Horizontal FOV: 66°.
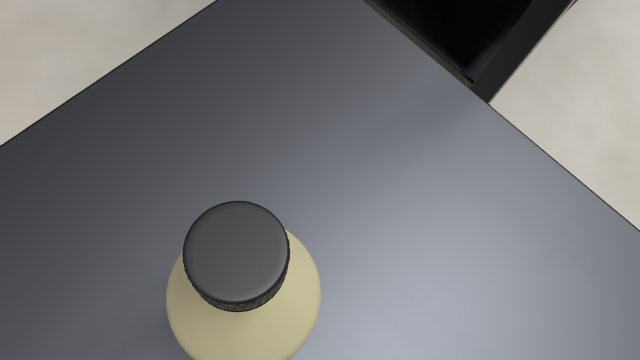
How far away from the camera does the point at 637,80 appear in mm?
1396

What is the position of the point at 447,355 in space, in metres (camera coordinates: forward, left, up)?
(0.320, -0.082, -0.113)

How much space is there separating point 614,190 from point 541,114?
0.262 metres

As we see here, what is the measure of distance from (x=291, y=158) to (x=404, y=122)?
0.304ft

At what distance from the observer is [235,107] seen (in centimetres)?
37.0

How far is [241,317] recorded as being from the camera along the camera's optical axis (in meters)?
0.154

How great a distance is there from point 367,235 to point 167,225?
135 mm

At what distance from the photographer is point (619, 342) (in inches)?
13.20

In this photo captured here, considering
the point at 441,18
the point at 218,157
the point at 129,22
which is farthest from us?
the point at 129,22

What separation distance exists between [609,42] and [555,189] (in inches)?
51.81

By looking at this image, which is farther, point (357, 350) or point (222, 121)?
point (222, 121)

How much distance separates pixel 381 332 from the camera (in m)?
0.321

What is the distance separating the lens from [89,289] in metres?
0.311

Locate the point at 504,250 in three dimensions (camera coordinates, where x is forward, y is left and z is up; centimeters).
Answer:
(35.1, -13.0, -5.0)

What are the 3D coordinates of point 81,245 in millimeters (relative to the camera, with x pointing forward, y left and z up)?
(321, 154, -42)

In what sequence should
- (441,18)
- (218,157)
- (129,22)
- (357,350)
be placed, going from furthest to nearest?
(129,22), (441,18), (218,157), (357,350)

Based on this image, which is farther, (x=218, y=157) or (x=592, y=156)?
(x=592, y=156)

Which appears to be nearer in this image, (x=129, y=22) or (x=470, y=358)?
(x=470, y=358)

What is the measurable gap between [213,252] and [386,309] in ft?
0.725

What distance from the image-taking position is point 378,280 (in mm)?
333

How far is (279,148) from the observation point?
0.361 m

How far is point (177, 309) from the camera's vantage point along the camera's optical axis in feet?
0.570

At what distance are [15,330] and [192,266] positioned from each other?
23.8 centimetres
